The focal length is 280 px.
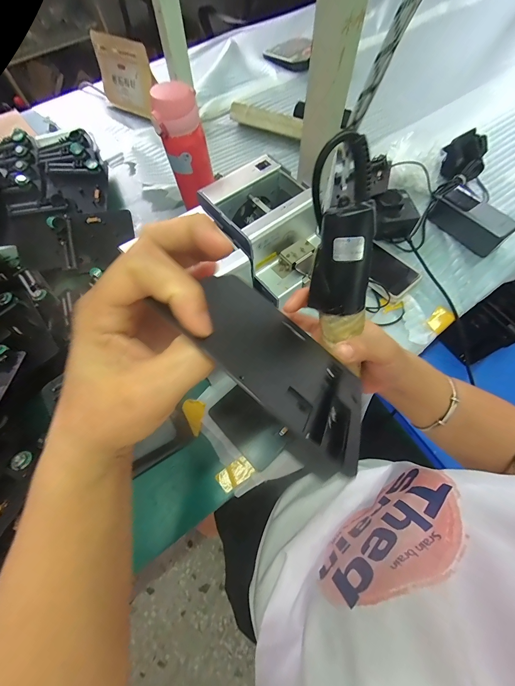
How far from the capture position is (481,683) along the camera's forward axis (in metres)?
0.135

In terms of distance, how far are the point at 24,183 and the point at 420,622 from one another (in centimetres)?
79.0

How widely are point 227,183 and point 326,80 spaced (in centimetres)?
17.2

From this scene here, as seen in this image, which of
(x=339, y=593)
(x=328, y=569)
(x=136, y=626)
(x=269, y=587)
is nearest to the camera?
(x=339, y=593)

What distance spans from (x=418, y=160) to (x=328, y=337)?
1.716 feet

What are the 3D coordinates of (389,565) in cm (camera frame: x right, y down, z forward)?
(9.2, 15.5, 19.7)

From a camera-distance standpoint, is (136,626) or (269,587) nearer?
(269,587)

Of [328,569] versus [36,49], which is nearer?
[328,569]

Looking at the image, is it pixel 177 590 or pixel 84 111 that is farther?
pixel 177 590

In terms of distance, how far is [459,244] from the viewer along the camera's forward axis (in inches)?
20.07

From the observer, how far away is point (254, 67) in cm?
81.8

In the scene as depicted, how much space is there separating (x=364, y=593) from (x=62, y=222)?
652 mm

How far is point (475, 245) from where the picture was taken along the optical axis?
1.636 ft

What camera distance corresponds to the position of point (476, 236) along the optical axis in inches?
19.35

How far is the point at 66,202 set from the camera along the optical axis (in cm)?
52.7

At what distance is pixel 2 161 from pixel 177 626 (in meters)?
1.282

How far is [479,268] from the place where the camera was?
490 mm

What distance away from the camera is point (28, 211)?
0.512 meters

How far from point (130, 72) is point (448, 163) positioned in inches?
28.96

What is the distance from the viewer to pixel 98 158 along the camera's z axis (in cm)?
59.8

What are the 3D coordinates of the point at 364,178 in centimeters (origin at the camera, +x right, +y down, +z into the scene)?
(7.2, -11.1, 19.2)

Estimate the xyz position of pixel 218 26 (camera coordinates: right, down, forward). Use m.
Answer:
(-0.205, -1.654, 1.480)

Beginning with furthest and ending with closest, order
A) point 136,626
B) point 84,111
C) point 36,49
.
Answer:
point 36,49 > point 136,626 > point 84,111
